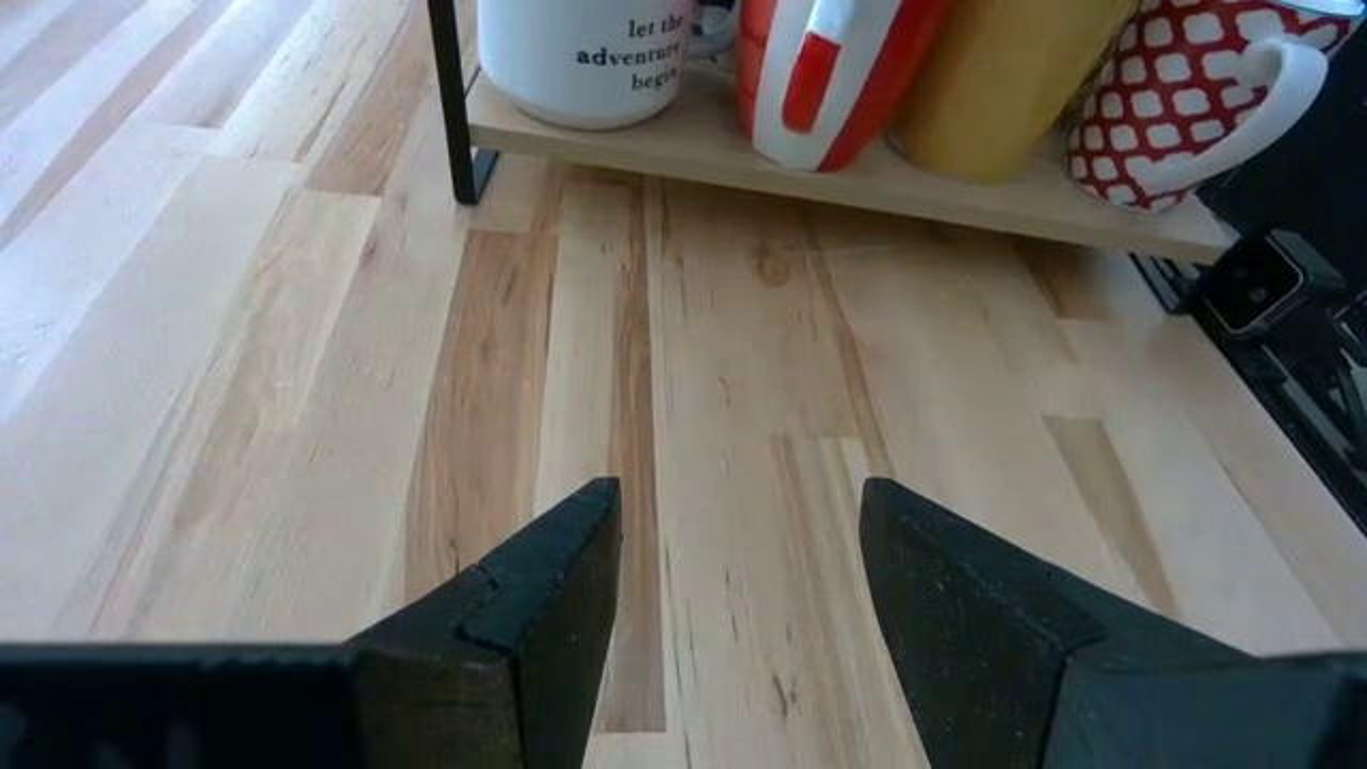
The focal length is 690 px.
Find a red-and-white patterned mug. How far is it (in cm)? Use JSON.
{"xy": [1212, 73], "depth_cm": 30.5}
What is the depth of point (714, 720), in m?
0.211
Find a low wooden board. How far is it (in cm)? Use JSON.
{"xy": [686, 146], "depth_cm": 33.7}
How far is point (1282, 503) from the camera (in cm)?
31.0
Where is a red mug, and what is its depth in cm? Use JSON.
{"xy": [827, 52], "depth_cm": 27.5}
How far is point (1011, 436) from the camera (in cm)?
30.9
